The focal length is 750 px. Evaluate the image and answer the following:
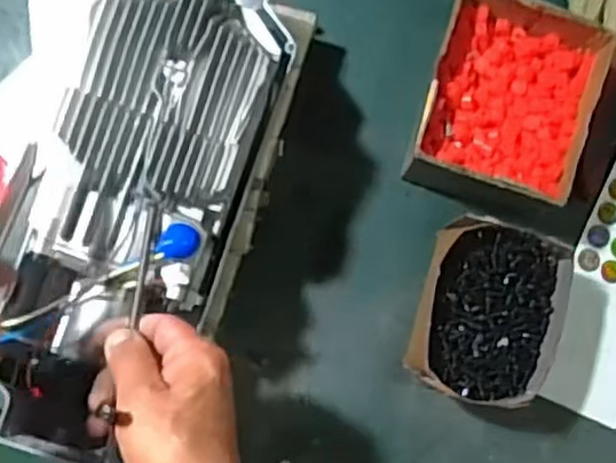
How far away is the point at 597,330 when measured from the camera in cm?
68.3

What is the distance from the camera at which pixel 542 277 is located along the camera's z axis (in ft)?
2.074

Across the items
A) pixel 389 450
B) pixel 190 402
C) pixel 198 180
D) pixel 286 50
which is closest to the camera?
pixel 190 402

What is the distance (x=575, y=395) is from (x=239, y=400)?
315mm

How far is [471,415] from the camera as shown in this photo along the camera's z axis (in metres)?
0.672

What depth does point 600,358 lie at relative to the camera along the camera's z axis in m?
0.681

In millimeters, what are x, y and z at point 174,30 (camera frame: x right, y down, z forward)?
(-87, -132, 523)

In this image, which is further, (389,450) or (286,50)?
(389,450)

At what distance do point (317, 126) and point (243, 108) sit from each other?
0.587ft

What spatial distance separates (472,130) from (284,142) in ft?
0.549

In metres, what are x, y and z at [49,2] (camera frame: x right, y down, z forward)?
(-0.229, -0.202, 0.715)

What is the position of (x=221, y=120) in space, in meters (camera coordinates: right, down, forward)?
(-0.057, -0.073, 0.519)

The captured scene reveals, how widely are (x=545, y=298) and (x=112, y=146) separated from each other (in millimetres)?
371

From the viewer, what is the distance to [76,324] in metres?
0.543

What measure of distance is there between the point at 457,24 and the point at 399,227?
0.180 meters

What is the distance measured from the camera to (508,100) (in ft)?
2.121

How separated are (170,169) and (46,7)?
29.1 cm

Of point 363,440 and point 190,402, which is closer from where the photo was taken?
point 190,402

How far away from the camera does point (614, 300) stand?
683mm

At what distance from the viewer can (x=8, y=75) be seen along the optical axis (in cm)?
70.7

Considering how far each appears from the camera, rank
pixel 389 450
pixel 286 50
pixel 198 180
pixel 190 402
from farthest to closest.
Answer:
pixel 389 450 → pixel 286 50 → pixel 198 180 → pixel 190 402

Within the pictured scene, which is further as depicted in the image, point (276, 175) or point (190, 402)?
point (276, 175)

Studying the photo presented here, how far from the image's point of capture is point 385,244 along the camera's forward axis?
0.682 meters
